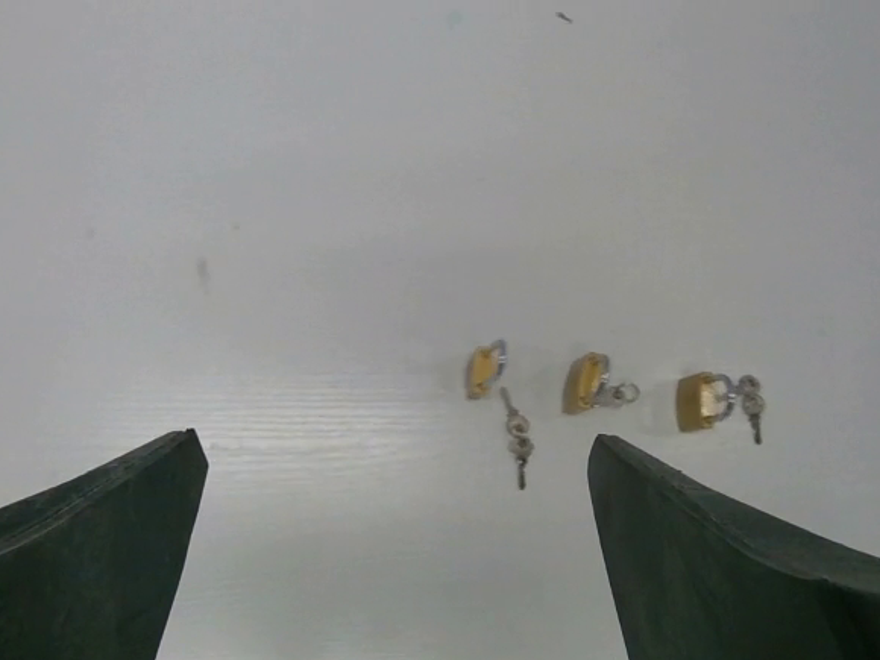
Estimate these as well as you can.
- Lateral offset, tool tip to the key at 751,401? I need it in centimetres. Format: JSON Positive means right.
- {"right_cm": 23.6}
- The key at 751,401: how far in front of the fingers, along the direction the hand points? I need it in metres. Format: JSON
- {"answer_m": 0.194}
